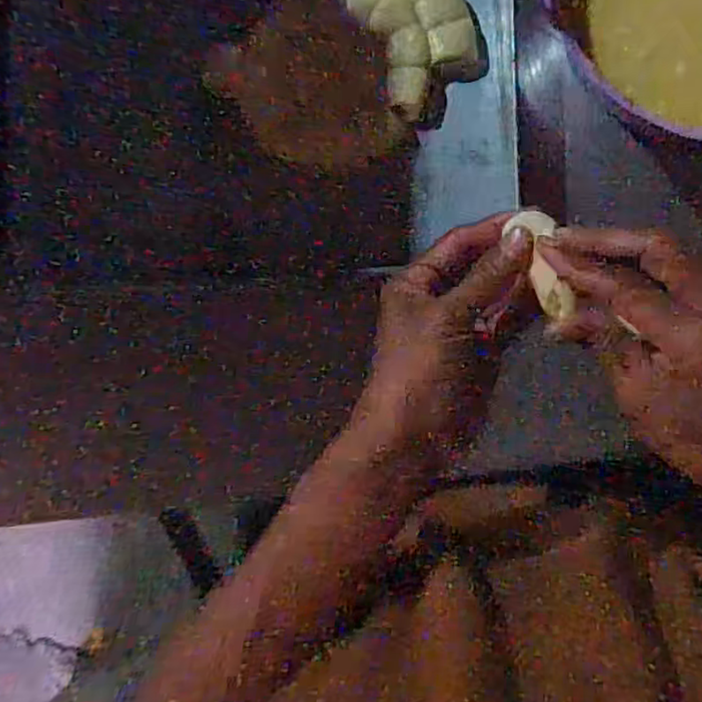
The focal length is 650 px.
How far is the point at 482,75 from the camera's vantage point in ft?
1.756

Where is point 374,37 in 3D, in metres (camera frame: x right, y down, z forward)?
(0.019, -0.264, 0.524)

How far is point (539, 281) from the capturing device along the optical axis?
328mm

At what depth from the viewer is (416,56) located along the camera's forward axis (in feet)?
1.737

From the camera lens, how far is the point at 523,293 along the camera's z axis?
1.088ft

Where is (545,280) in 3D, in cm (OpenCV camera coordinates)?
(10.2, -3.7, 32.8)

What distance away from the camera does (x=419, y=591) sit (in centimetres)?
33.6

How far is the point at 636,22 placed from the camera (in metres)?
0.508

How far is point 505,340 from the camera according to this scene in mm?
339

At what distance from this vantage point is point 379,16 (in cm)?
52.3

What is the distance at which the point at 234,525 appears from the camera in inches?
13.34
